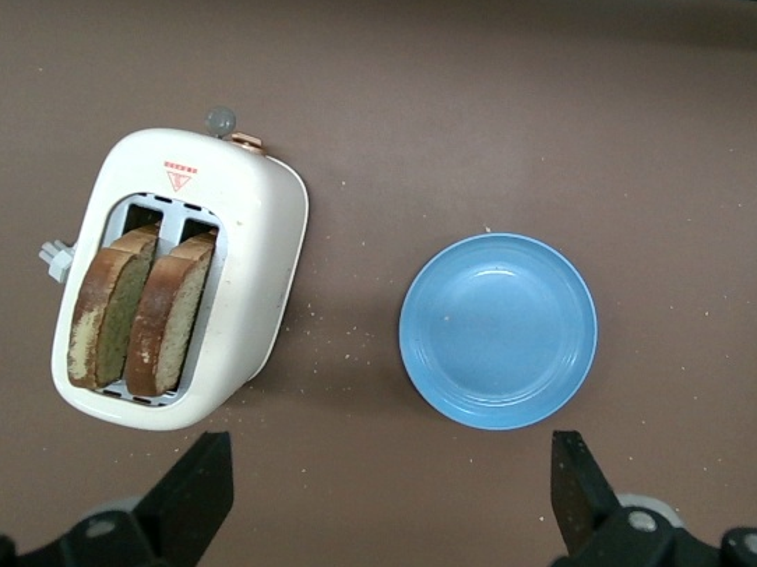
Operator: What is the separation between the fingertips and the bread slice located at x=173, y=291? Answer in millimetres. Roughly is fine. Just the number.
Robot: 233
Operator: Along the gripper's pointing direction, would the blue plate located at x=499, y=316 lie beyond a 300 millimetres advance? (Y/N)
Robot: Y.
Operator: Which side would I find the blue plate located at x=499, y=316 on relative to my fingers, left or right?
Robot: right
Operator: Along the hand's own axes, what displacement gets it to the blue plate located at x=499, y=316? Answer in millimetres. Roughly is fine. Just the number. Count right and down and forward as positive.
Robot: (82, 52, 388)
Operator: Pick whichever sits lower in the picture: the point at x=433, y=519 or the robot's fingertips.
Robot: The point at x=433, y=519.
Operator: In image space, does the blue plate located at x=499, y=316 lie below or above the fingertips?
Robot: Above.
